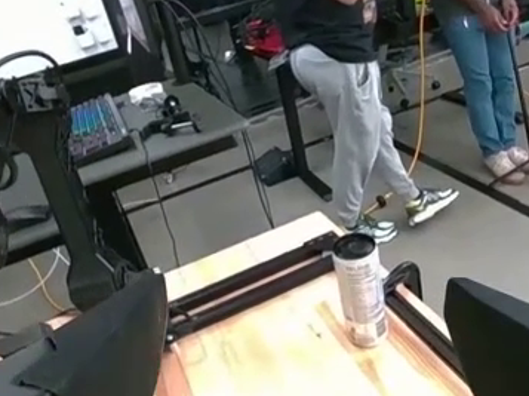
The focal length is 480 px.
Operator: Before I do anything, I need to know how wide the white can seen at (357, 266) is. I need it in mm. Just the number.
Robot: 54
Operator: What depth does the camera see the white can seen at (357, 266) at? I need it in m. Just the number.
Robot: 0.583
